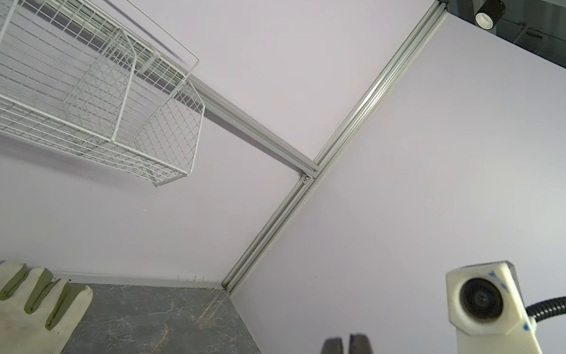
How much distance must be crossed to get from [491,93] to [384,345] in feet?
1.990

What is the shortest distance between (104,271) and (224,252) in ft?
0.890

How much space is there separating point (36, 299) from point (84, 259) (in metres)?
0.118

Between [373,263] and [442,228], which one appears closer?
[442,228]

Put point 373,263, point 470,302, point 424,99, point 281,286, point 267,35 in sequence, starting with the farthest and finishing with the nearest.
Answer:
point 281,286 > point 424,99 > point 373,263 > point 267,35 > point 470,302

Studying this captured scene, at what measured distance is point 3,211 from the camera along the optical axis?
0.550 meters

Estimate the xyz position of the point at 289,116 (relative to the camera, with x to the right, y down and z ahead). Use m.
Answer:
(0.022, -0.131, 0.745)

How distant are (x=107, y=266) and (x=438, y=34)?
0.945 meters

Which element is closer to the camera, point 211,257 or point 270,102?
point 270,102

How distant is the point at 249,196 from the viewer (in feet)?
2.731

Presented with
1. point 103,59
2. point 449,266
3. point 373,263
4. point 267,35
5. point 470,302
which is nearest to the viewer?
point 470,302

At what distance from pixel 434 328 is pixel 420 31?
0.708m

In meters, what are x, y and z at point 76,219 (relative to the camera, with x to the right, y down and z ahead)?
(-0.344, 0.068, 0.619)

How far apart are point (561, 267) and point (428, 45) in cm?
60.5

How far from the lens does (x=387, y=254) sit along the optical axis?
2.393 ft

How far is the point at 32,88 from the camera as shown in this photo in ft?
1.573

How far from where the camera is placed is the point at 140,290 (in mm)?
708

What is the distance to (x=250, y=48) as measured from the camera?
597mm

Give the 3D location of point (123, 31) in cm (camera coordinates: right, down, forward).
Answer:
(-20.3, -17.9, 46.3)

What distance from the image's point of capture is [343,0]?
0.652 m

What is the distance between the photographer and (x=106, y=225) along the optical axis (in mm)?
655

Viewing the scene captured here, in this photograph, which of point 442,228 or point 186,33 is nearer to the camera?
point 186,33

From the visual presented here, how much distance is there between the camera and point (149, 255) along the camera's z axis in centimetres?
74.8
